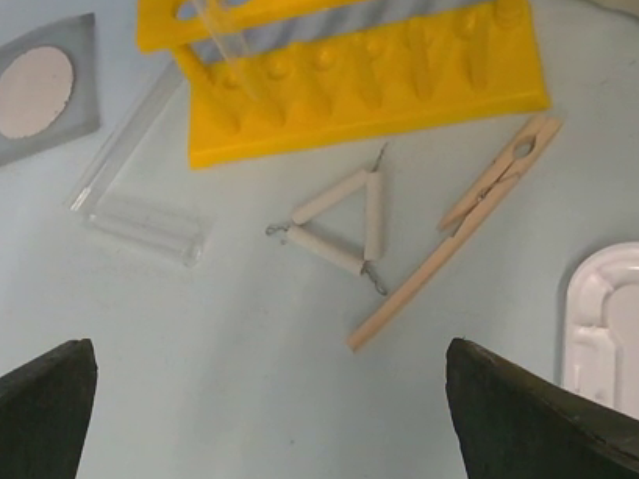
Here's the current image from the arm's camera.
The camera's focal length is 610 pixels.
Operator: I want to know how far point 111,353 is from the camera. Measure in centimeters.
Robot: The camera is 39.9 cm from point 111,353.
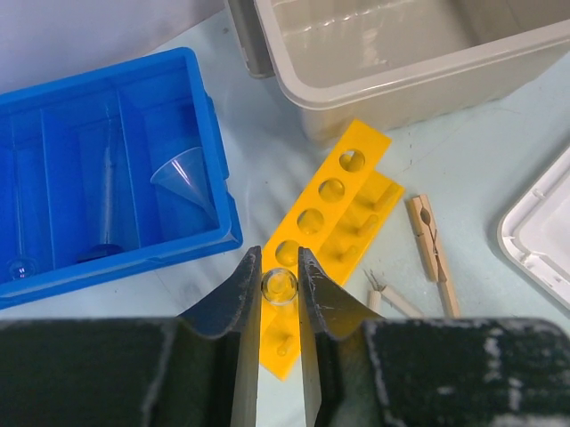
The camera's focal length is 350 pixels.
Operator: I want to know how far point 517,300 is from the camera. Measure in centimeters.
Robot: The camera is 34.6 cm from point 517,300.
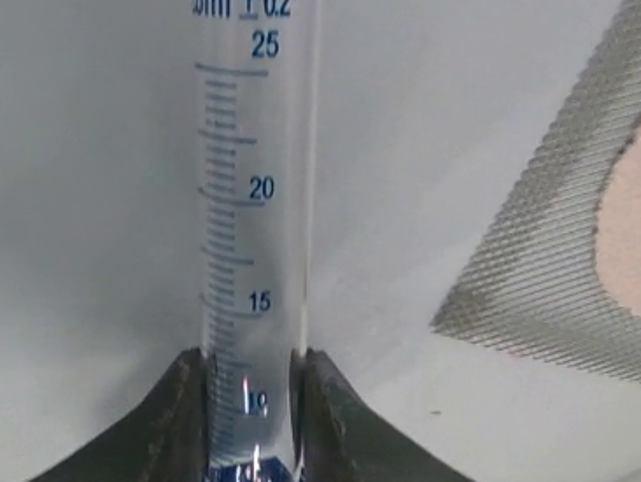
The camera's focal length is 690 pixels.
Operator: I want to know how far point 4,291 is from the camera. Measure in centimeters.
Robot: The camera is 13.1 cm from point 4,291.
